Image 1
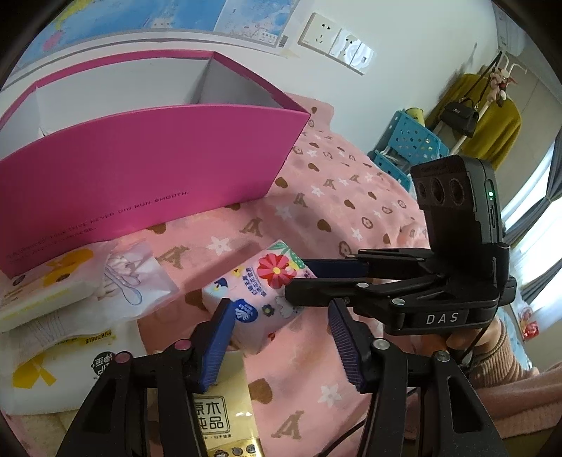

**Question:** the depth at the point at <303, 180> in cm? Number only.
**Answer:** 27.0

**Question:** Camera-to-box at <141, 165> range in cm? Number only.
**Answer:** 10.4

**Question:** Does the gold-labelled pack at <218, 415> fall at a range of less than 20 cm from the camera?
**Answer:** Yes

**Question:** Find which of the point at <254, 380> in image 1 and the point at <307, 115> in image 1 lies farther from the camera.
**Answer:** point at <307, 115> in image 1

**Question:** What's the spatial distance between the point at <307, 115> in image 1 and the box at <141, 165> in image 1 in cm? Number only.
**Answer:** 12.7

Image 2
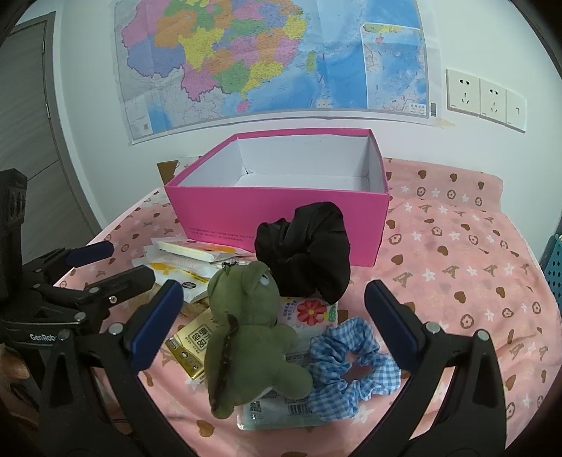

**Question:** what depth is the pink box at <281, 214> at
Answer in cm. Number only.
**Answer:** 23.3

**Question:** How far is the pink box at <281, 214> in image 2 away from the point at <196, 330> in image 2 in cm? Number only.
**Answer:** 14.8

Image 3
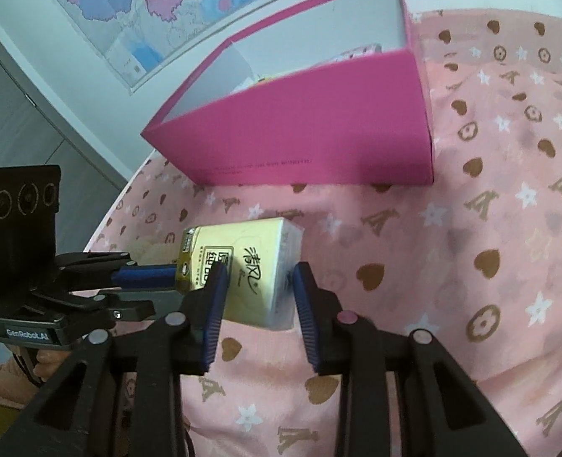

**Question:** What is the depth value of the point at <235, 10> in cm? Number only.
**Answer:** 31.1

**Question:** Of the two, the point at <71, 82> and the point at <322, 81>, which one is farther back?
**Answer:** point at <71, 82>

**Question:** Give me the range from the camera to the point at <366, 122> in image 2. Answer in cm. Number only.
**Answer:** 36.9

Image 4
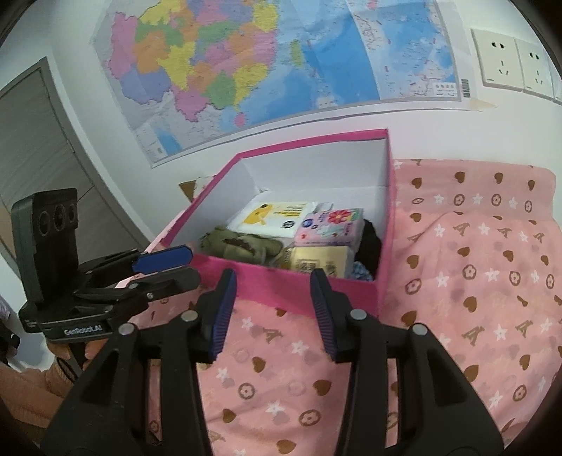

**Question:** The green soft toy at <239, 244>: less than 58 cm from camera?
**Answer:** Yes

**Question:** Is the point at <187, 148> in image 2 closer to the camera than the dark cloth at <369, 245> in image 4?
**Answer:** No

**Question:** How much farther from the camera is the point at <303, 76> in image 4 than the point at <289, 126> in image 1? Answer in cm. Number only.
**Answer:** 12.9

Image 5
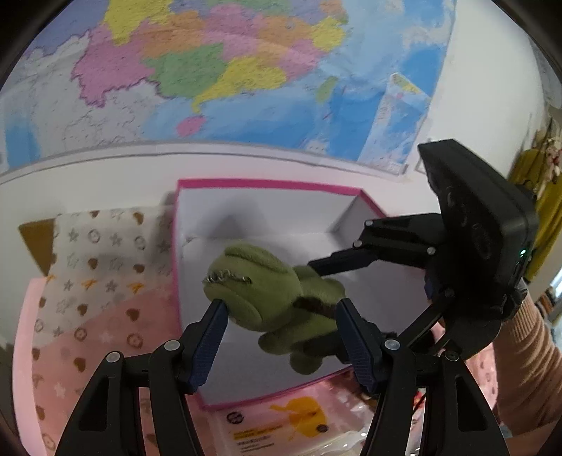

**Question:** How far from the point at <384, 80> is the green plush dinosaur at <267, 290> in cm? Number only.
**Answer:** 34.6

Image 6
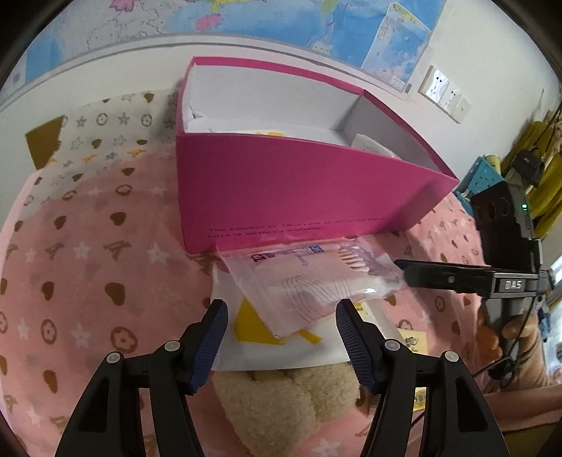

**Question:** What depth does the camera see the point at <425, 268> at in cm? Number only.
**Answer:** 16.5

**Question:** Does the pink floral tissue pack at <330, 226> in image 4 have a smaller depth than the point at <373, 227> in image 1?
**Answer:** Yes

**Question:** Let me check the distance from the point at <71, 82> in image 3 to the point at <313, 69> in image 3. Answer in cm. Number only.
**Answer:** 117.0

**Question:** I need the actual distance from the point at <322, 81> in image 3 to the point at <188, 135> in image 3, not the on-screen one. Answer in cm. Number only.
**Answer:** 14.6

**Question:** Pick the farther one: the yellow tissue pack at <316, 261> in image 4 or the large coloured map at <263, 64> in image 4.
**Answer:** large coloured map

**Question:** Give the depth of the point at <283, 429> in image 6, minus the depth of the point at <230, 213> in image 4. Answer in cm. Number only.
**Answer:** -32.5

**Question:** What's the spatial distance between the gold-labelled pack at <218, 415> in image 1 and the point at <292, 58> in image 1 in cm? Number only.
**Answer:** 51.7

